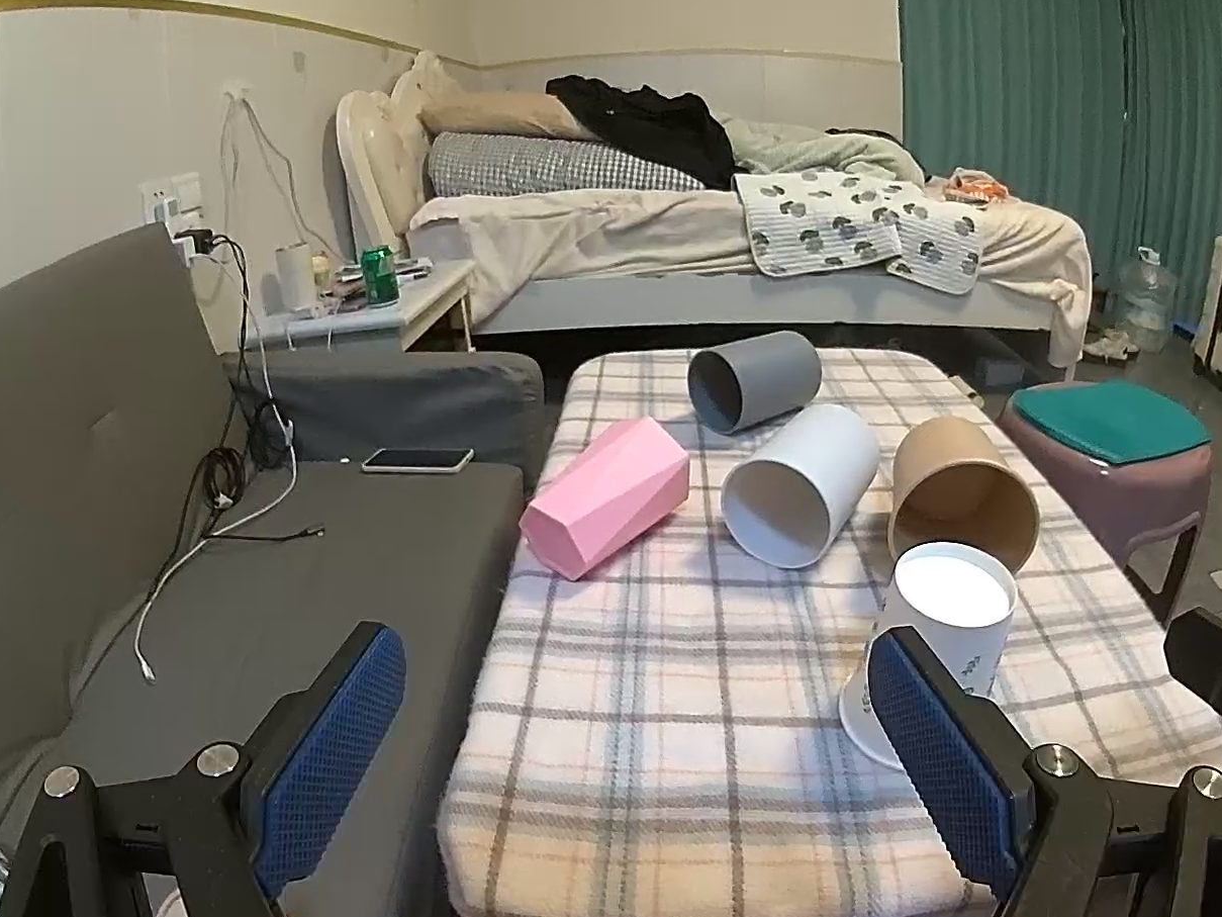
> Measure the width of the plain white cup @ (789, 499) from the image.
6.3 cm
> Which object, the phone or the teal cushion @ (1115, 422), has more distance to the camera?
The phone
> the depth at the plain white cup @ (789, 499)?
36.7 cm
